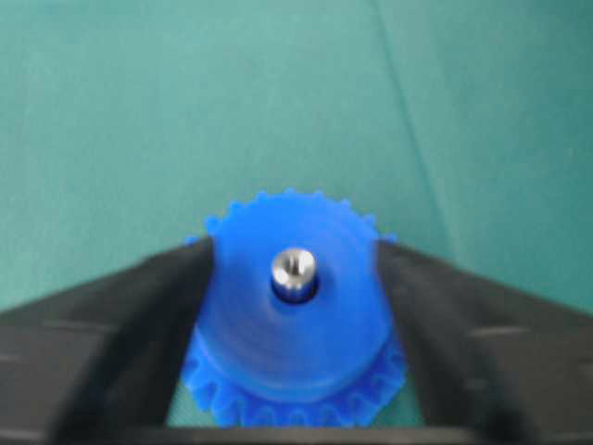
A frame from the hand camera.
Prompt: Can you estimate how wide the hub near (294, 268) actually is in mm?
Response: 12 mm

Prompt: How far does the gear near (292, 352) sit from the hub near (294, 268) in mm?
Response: 23 mm

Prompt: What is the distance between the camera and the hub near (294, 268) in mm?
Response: 168 mm

